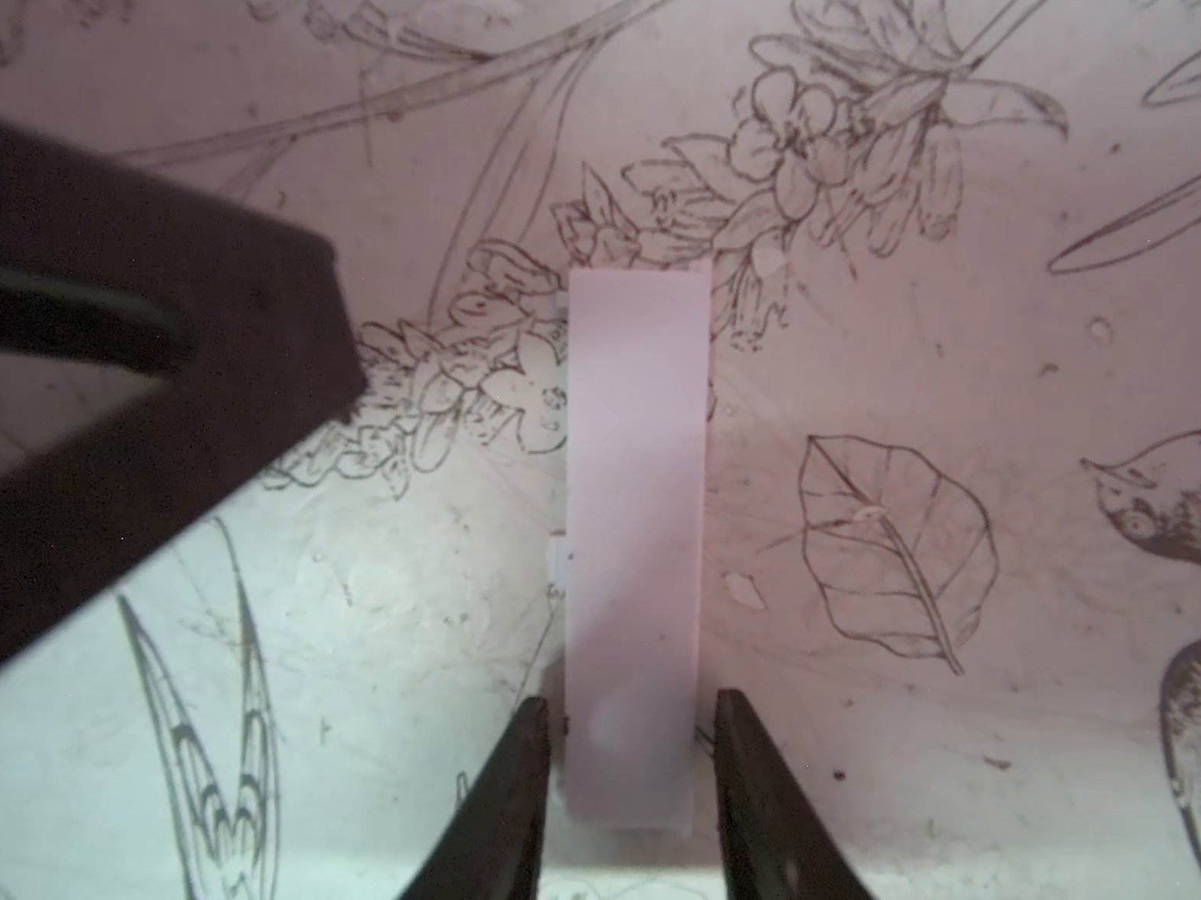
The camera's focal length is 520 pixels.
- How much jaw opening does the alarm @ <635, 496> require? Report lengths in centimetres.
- 2.4 cm
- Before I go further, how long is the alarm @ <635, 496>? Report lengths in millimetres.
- 94 mm
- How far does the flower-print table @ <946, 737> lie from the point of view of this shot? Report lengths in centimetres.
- 9.9 cm
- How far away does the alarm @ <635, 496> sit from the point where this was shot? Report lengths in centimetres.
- 9.0 cm
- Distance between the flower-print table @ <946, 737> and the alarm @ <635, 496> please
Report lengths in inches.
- 2.9 in
